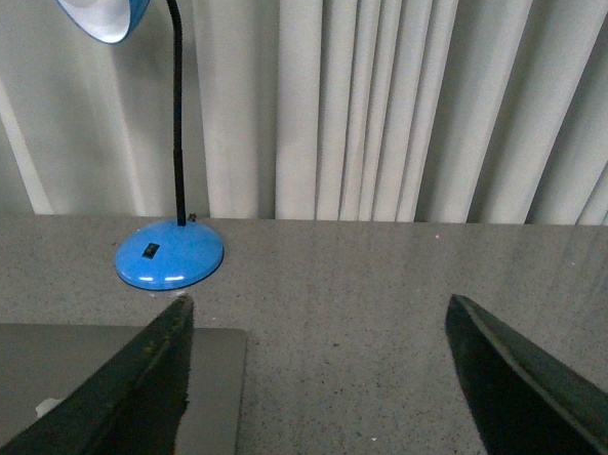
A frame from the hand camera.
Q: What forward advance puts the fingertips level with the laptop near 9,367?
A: About 184 millimeters
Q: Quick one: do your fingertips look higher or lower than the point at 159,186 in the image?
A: Lower
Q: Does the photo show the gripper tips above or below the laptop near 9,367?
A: Above
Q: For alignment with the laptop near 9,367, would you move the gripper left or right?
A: Left
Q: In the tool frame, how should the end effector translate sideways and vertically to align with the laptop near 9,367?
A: Left: 266 millimeters, down: 248 millimeters
